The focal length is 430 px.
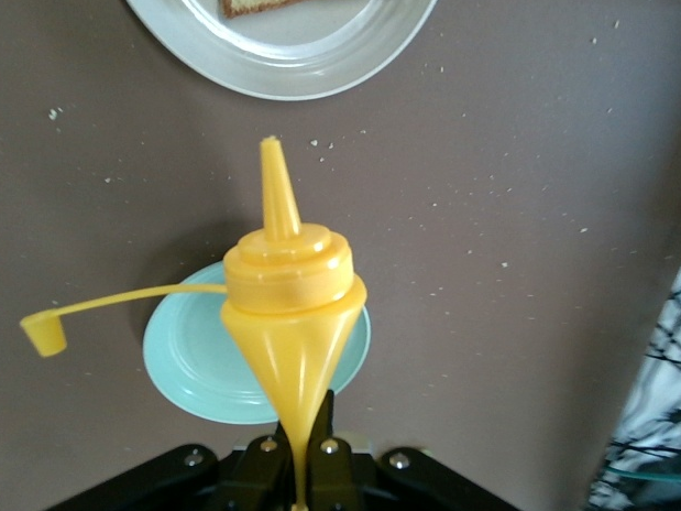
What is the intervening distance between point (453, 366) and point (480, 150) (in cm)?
25.7

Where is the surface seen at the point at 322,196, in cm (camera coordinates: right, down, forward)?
(-1.4, -4.7, 34.4)

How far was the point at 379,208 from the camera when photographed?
36.1cm

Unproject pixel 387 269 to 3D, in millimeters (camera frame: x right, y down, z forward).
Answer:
(44, 13, 397)

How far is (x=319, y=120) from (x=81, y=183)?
17.3 cm

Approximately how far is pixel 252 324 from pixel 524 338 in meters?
0.446

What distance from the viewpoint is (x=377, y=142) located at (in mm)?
331

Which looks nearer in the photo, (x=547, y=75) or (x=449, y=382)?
(x=547, y=75)

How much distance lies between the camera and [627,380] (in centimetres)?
59.9

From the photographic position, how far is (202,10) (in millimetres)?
255

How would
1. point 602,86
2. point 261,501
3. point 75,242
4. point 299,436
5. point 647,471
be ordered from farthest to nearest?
point 647,471 > point 602,86 > point 75,242 > point 299,436 > point 261,501

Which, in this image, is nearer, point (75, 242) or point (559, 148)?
point (75, 242)

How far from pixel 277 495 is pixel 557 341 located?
0.498 metres

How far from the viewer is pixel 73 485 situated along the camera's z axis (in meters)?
0.451

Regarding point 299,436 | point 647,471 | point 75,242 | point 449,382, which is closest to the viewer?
point 299,436

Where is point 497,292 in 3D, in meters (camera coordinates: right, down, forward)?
(0.165, 0.039, 0.446)

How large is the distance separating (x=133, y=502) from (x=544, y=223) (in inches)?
16.12

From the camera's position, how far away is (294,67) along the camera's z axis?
0.278 metres

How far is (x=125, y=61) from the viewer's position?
0.265 m

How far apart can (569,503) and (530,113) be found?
2.525 ft

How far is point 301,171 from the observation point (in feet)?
1.077

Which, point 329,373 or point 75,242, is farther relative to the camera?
point 75,242

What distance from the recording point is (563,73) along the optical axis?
33.5cm
